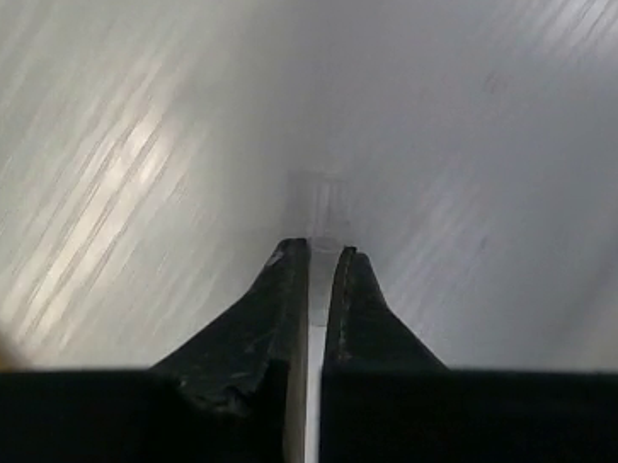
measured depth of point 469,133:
6.0 in
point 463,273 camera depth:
6.4 in
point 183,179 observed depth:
6.0 in
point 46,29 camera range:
5.5 in
